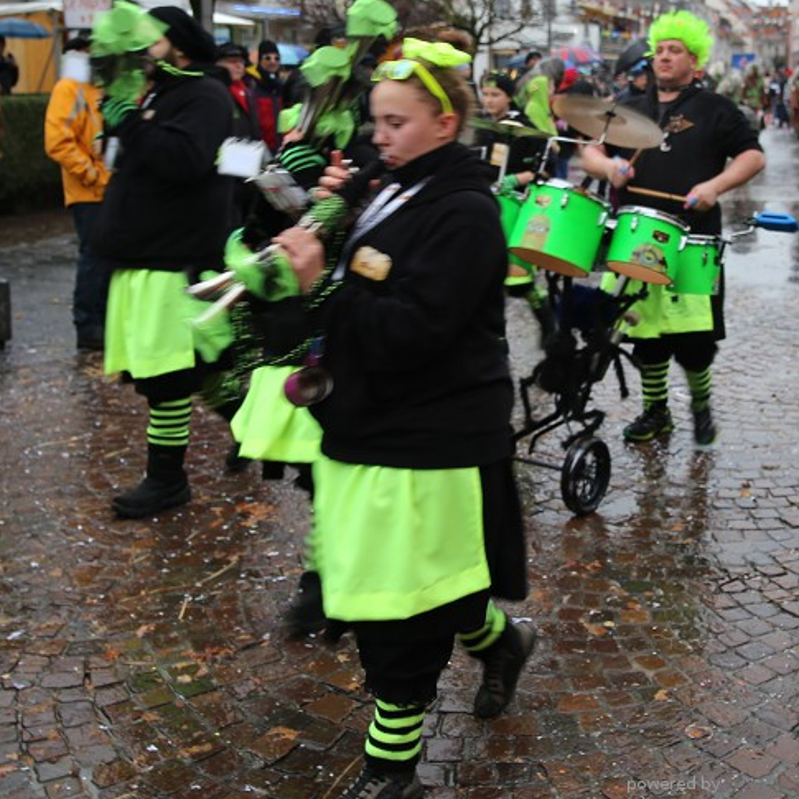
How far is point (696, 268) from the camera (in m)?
5.766
